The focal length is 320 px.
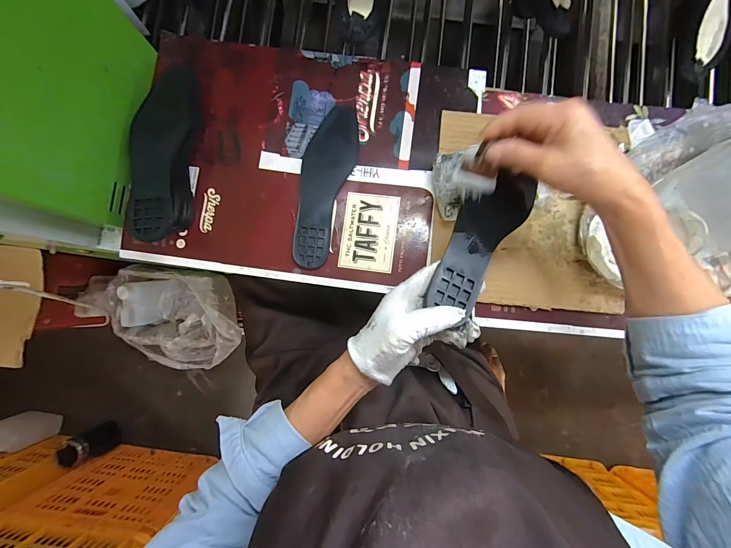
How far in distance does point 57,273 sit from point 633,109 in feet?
4.761

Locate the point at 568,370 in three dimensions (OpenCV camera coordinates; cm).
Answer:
(77.7, 36.9, 121.0)

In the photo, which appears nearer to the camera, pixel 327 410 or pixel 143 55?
pixel 327 410

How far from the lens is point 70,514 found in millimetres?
838

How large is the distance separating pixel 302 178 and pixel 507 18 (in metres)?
0.452

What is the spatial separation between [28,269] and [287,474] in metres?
1.092

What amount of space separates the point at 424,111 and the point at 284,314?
386 mm

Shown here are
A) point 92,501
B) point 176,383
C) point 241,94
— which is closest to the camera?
point 241,94

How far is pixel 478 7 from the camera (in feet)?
3.323

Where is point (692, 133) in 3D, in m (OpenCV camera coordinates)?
(0.421, -0.181, 0.406)

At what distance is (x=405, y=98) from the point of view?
1.460 feet

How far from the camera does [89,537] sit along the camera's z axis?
0.784m

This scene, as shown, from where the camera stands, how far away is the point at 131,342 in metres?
1.011

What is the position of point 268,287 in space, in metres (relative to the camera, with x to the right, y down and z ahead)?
(-0.168, 0.024, 0.545)

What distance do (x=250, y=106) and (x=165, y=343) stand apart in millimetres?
832

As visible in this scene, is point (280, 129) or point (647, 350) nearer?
point (647, 350)

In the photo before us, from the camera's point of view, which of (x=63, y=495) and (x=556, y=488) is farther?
(x=63, y=495)

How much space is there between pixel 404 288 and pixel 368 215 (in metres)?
0.158

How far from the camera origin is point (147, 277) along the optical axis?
101.3 cm

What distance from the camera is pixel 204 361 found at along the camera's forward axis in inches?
40.91

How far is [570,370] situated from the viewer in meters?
1.204

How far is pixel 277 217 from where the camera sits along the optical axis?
43.0cm

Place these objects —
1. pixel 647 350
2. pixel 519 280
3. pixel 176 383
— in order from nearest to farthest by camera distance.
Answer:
pixel 647 350 → pixel 519 280 → pixel 176 383
